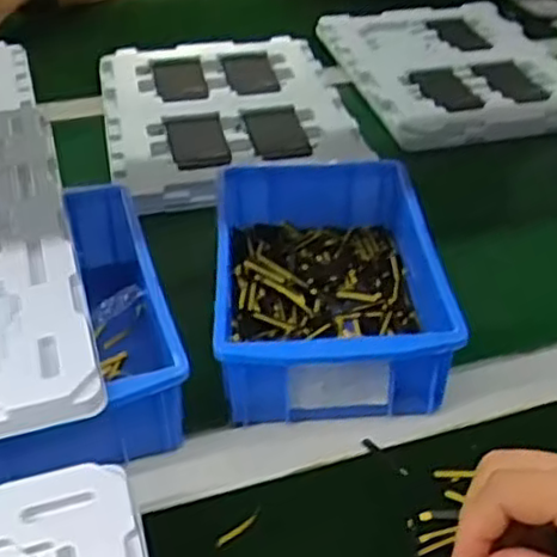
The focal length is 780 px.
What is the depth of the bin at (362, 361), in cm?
51.2
